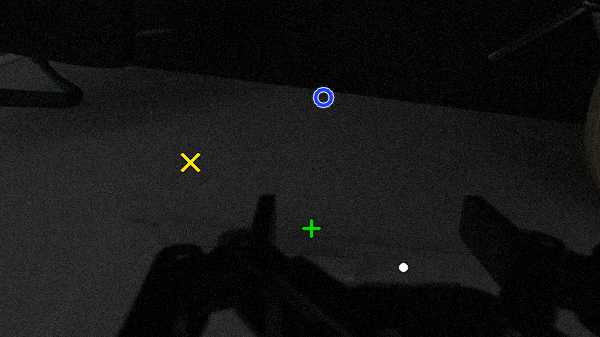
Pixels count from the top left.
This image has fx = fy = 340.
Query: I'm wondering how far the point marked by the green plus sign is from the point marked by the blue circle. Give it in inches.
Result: roughly 26 in
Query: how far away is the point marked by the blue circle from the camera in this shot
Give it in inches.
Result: roughly 48 in
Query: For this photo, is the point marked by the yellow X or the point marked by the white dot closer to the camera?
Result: the point marked by the white dot
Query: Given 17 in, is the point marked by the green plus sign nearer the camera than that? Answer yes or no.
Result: no
